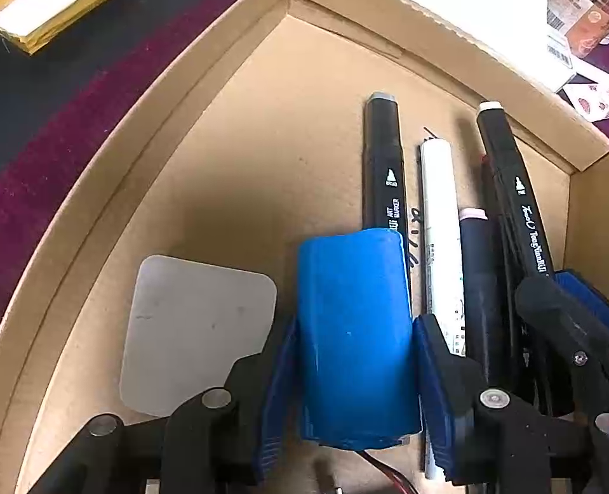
Depth to the point at [87, 110], please. [inches] -> 6.5 inches
What is the direct line distance between the point at [209, 170] and the point at [250, 384] in inches? -> 3.7 inches
Give me the range from the camera to the point at [400, 266]. [inches] -> 4.7 inches
I'd like the distance from the camera to the point at [539, 18]. [inches] -> 6.1 inches
In this image, which is closer: the point at [250, 384] or the point at [298, 219]? -> The point at [250, 384]
The point at [209, 170]: less than 4 inches from camera? True or false? -> False
